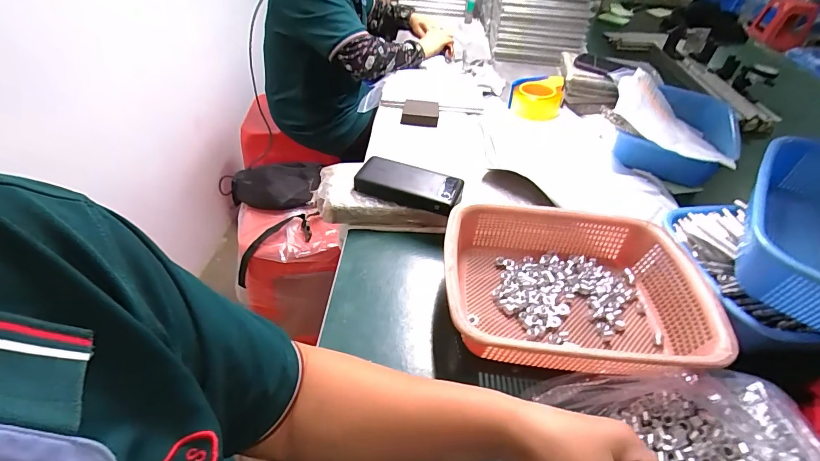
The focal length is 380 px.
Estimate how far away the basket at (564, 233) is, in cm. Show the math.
Endpoints: (446, 295), (728, 317)
True size: about 33.7 cm
Size in the image = sqrt((728 - 446)^2 + (317 - 295)^2) = 283 px
Distance = focal length * true size / size in the image = 380 * 33.7 / 283 = 45.3 cm
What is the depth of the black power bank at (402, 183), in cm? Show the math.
Endpoints: (357, 172), (458, 199)
True size: about 15.7 cm
Size in the image = sqrt((458 - 357)^2 + (199 - 172)^2) = 105 px
Distance = focal length * true size / size in the image = 380 * 15.7 / 105 = 56.8 cm
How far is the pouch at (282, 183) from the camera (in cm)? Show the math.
Endpoints: (231, 186), (318, 185)
True size: about 22.4 cm
Size in the image = sqrt((318 - 231)^2 + (186 - 185)^2) = 87 px
Distance = focal length * true size / size in the image = 380 * 22.4 / 87 = 97.8 cm
